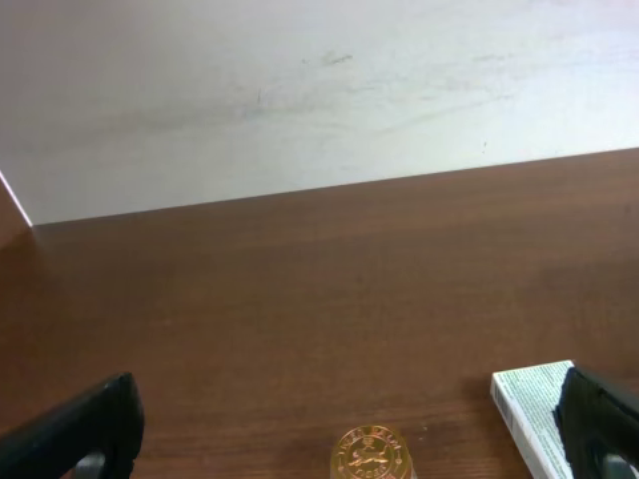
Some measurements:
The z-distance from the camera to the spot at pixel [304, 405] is 0.303 meters.
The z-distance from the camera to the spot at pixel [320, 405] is 0.300 meters.
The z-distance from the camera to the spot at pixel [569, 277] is 0.360 meters.
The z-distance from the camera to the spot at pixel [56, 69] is 0.583 meters.
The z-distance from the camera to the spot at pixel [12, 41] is 0.572 meters.
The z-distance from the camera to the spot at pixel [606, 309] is 0.319 meters.
